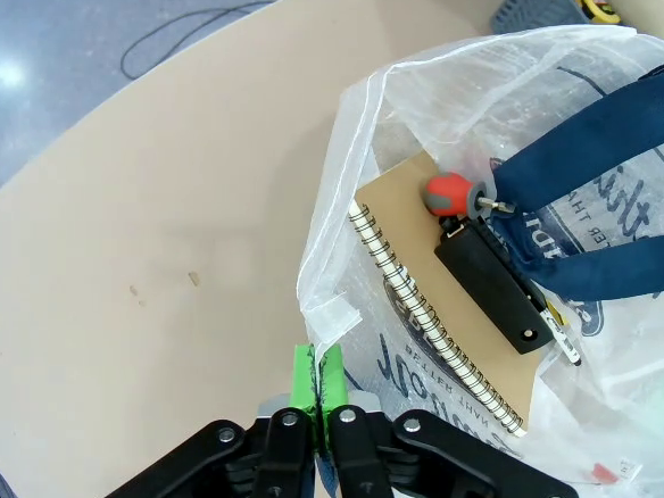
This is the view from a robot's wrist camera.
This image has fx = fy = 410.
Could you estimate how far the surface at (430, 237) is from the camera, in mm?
270
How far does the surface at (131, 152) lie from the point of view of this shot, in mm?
337
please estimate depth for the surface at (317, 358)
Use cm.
13.6
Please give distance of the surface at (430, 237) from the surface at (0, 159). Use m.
1.620
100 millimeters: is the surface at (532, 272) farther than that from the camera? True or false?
True
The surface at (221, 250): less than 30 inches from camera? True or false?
True
